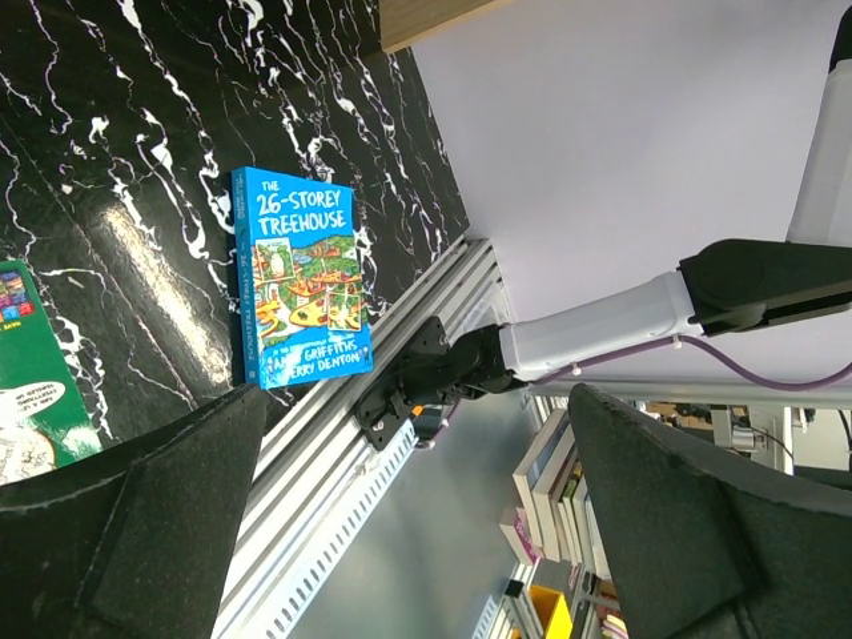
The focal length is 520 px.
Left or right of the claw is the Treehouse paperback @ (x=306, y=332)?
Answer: left
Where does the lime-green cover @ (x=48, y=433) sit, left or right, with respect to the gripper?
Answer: left
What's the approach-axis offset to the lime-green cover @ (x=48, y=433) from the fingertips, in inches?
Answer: 2.8
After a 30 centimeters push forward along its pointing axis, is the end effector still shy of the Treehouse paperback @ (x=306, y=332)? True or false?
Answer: false
